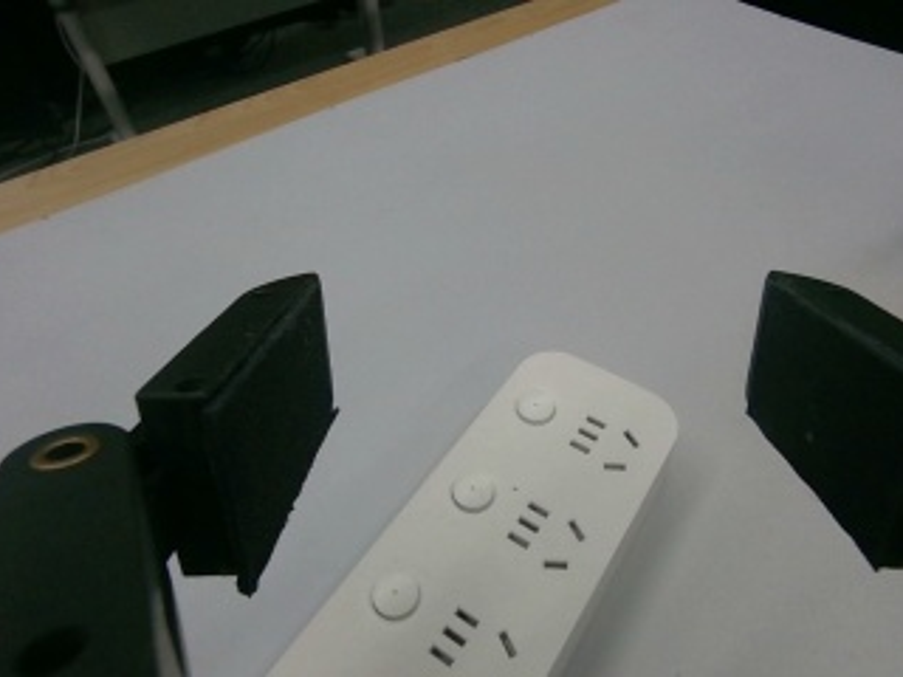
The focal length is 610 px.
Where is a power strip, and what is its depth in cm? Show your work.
Pixel: (467, 596)
Endpoints: (416, 496), (580, 629)
Apparent span = √((580 − 416)² + (629 − 496)²) = 211 px
Real span ≈ 6.9 cm
Depth = focal length × real span ÷ apparent span = 610 × 6.9 ÷ 211 = 19.9 cm
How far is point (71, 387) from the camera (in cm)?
29.0
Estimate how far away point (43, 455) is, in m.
0.069
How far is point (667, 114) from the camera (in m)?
0.455
